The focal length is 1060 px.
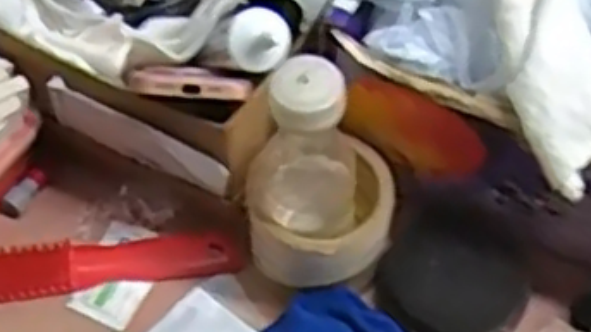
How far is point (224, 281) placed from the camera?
2.327 feet

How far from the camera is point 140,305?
69.9 centimetres

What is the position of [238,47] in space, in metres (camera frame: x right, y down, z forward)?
(-0.034, -0.071, 0.639)

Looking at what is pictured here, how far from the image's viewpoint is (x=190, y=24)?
2.320 feet

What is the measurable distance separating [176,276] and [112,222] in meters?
0.059

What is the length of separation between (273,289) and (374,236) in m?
0.088

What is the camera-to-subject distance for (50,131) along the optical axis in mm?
735

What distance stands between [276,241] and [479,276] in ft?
0.418

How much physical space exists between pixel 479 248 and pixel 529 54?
0.161m

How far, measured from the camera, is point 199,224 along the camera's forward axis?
2.368ft

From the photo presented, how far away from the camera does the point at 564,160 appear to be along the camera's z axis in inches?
22.73

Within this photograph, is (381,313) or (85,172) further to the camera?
(85,172)

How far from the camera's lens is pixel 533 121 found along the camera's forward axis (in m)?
0.582

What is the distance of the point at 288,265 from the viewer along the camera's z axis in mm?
664

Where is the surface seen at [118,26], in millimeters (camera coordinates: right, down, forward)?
(-117, -92, 702)

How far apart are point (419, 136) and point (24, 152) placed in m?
0.266

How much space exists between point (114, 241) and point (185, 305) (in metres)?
0.118

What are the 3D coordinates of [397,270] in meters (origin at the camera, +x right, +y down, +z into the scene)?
(0.066, 0.068, 0.685)

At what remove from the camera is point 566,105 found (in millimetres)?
577

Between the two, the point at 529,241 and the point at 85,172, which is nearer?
the point at 529,241
